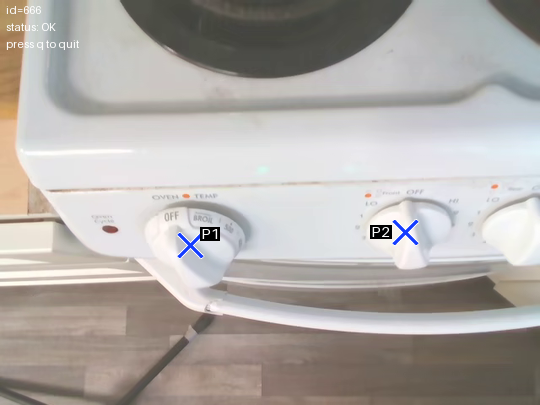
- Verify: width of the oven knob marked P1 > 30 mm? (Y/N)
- Y
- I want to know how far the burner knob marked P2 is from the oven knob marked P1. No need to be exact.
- 123 mm
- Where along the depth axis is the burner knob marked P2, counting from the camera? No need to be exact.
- 288 mm
